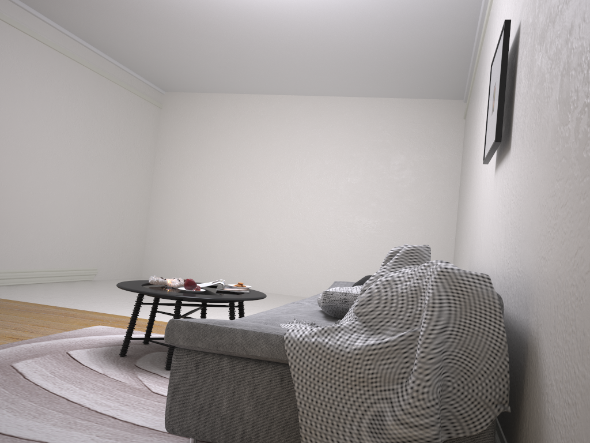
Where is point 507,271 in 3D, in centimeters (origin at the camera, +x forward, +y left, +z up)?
(208, -78, -20)

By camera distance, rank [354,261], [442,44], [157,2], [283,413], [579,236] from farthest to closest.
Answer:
[354,261]
[442,44]
[157,2]
[283,413]
[579,236]

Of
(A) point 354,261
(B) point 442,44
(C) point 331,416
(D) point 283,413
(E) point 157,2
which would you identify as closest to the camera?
(C) point 331,416

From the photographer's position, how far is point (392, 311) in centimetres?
163

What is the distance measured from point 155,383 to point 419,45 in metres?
4.77

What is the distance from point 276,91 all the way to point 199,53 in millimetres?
1650

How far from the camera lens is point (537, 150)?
1660 mm

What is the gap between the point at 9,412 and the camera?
6.67ft

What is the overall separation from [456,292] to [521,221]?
0.50m

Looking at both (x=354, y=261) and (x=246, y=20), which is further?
(x=354, y=261)

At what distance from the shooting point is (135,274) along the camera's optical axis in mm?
8475

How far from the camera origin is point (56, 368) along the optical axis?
2704 mm

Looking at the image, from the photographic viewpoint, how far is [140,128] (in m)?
8.27

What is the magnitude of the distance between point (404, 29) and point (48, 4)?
3980 mm

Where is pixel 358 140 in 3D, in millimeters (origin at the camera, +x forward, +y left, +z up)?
(8012, -669, 1279)

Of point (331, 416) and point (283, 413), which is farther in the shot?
point (283, 413)

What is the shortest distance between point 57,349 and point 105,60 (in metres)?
5.39

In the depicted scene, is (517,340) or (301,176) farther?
(301,176)

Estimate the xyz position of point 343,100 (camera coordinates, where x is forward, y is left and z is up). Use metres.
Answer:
(8.10, -0.44, 1.93)

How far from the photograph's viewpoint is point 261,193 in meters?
8.31

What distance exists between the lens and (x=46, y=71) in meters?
6.24

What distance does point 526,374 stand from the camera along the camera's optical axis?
153 centimetres

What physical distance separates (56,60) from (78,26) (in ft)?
1.71
